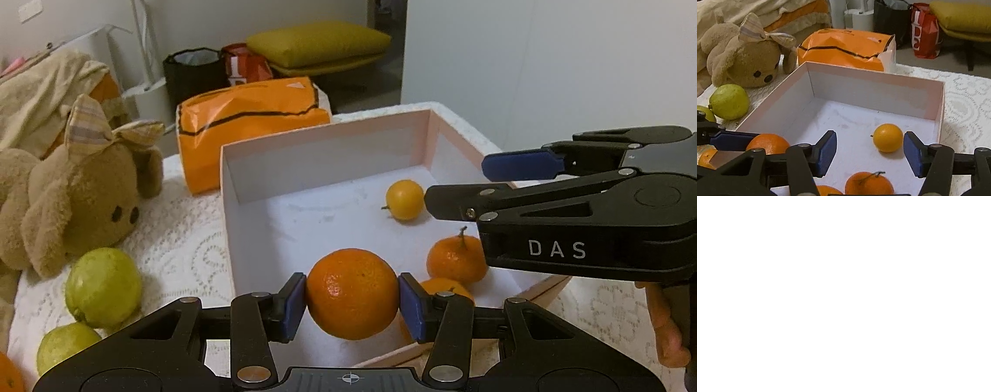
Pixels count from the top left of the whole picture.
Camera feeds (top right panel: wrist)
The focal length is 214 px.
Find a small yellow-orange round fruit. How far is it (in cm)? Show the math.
Pixel: (887, 137)
Edges: (884, 123), (891, 153)
Apparent span = √((891 - 884)² + (153 - 123)²) = 31 px
Real span ≈ 3.5 cm
Depth = focal length · real span / apparent span = 214 · 3.5 / 31 = 24.2 cm
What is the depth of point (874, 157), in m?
0.238
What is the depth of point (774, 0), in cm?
61.3
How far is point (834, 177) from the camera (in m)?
0.217
